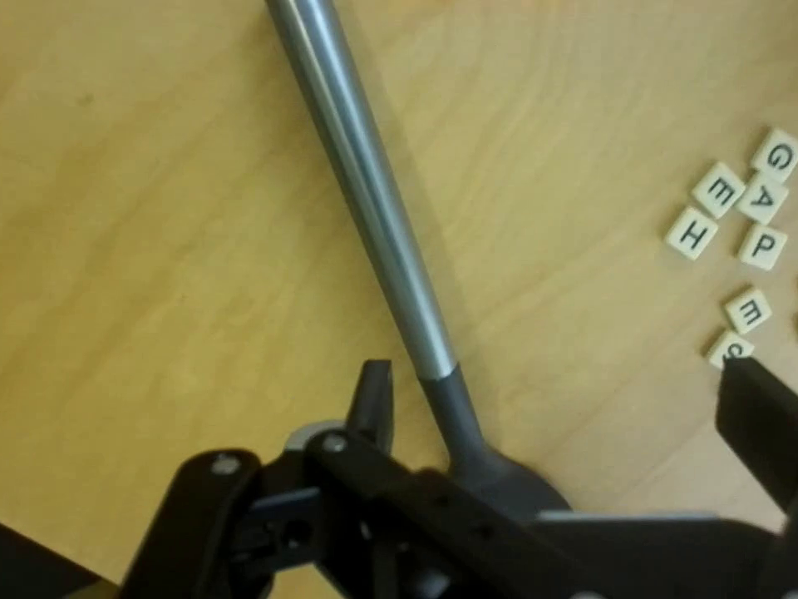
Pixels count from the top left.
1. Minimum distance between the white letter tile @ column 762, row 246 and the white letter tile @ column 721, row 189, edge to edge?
18 mm
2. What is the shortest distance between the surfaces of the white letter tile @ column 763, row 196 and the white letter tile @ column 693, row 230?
12 mm
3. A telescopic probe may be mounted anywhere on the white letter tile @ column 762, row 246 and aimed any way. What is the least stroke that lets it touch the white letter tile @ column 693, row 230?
19 mm
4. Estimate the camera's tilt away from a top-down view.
21°
